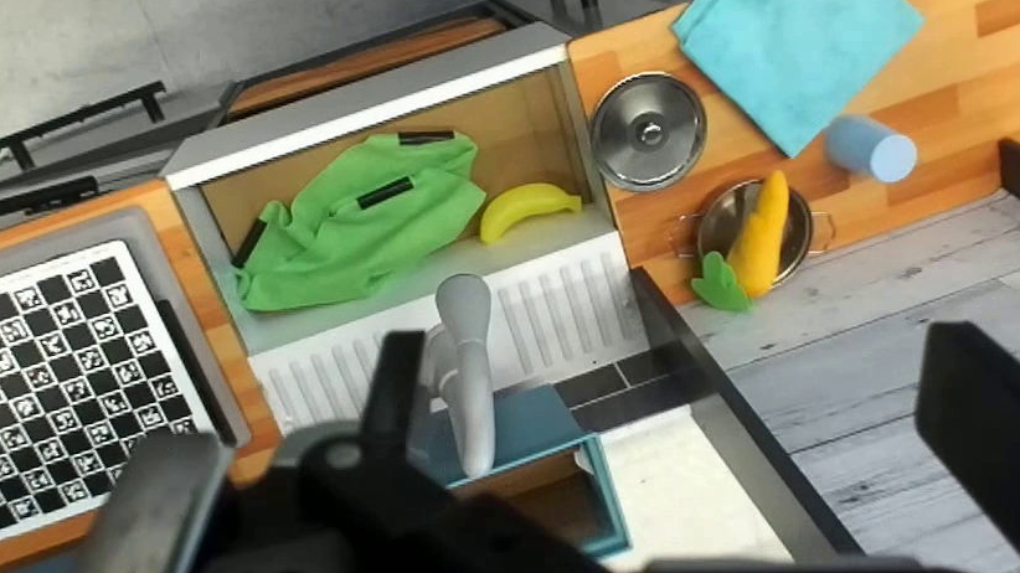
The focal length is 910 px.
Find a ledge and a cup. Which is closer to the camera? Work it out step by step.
Ledge: at (576, 310), depth: about 78.1 cm
Cup: at (869, 146), depth: about 68.7 cm
Compare the depths: 68.7 < 78.1
Answer: cup
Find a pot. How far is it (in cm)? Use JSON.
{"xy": [719, 221], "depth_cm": 74.5}
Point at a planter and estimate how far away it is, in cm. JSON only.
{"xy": [530, 424], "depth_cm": 69.3}
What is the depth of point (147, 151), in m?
0.87
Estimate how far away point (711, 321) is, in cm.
73.2
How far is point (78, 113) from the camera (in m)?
1.07
